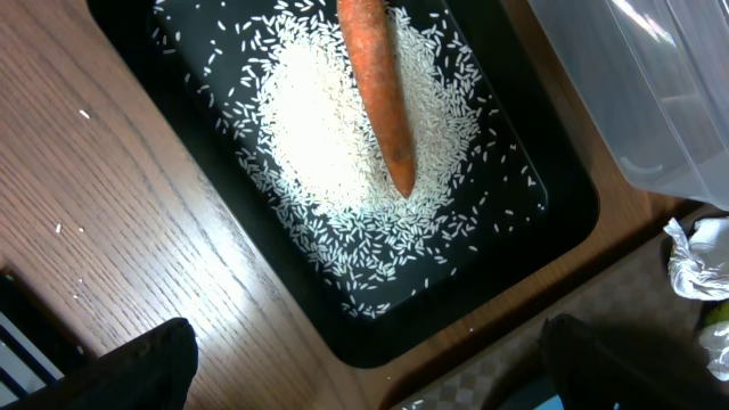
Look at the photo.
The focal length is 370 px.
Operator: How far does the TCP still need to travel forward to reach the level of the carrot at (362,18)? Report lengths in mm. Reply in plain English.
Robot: Depth-wise, along the approach, the carrot at (362,18) lies in front of the fingers by 158 mm.
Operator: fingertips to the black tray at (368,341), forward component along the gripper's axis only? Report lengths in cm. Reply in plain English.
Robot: Along the tool axis, the black tray at (368,341) sits beyond the tool tip by 11.5 cm.
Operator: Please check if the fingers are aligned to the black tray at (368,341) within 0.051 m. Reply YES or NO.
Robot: NO
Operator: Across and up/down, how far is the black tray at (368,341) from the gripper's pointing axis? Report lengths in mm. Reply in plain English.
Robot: The alignment correction needed for the black tray at (368,341) in gripper coordinates is 1 mm right and 122 mm down.
